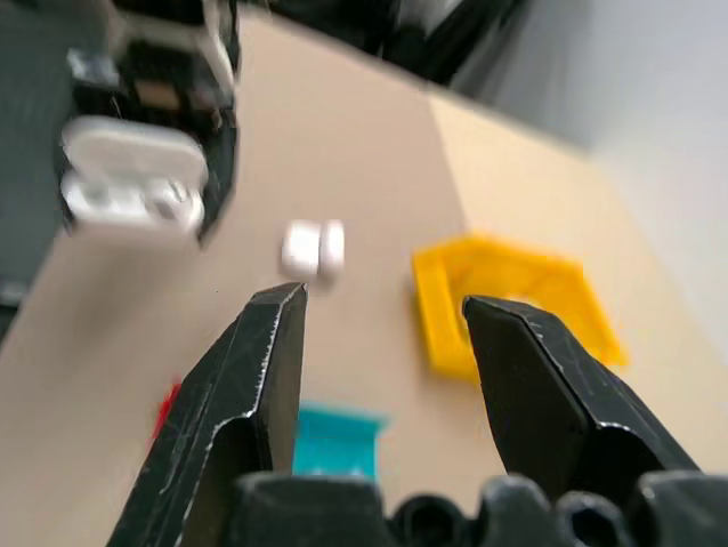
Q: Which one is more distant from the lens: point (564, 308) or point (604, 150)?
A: Point (604, 150).
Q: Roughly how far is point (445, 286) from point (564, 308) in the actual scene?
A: About 5.3 inches.
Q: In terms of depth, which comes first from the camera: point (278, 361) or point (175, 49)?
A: Point (278, 361).
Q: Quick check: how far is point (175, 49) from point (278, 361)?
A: About 6.6 inches.
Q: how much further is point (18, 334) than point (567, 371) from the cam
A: About 7.7 inches.
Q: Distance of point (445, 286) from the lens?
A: About 15.2 inches.
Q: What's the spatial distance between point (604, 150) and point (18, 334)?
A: About 35.7 inches.
